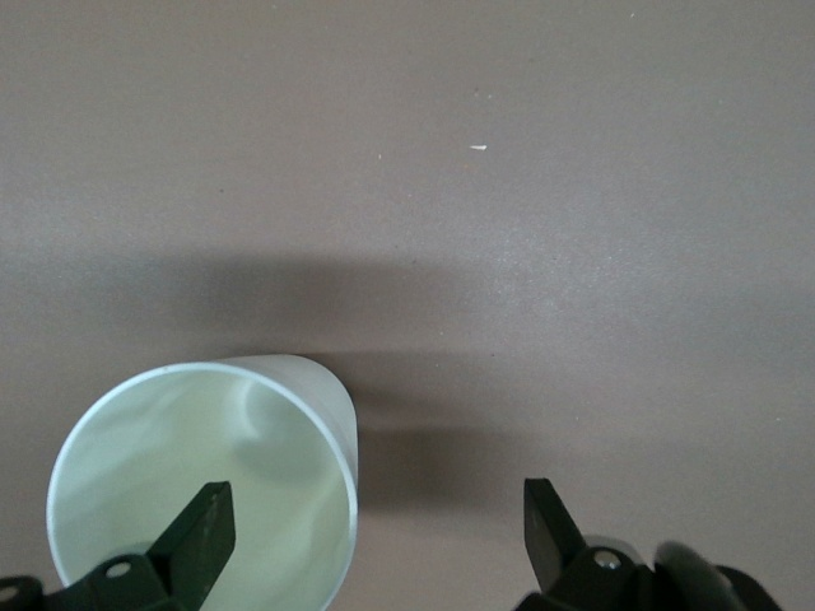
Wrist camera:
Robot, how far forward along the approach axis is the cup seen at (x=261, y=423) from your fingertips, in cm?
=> Estimated 3.8 centimeters.
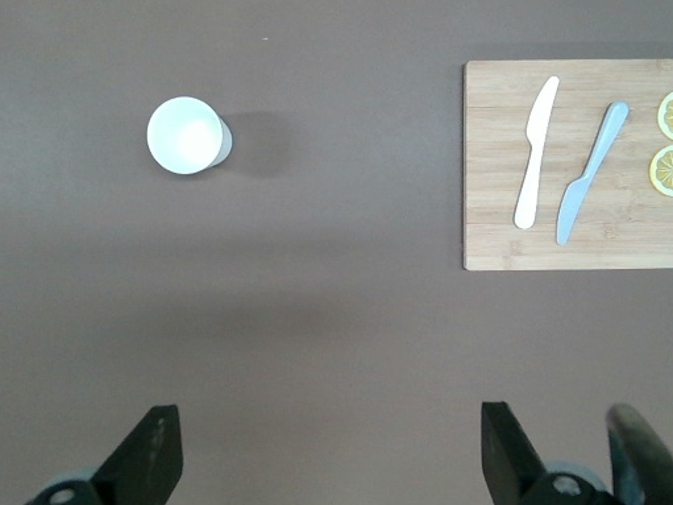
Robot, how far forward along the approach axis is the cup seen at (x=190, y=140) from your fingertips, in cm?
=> Estimated 37.8 centimeters.
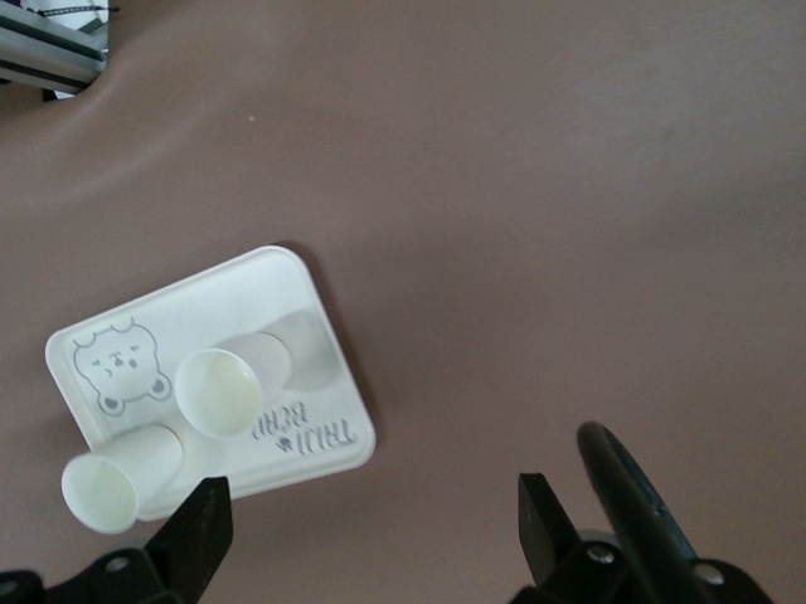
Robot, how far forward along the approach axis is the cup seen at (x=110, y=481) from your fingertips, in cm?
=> Estimated 24.9 centimeters.
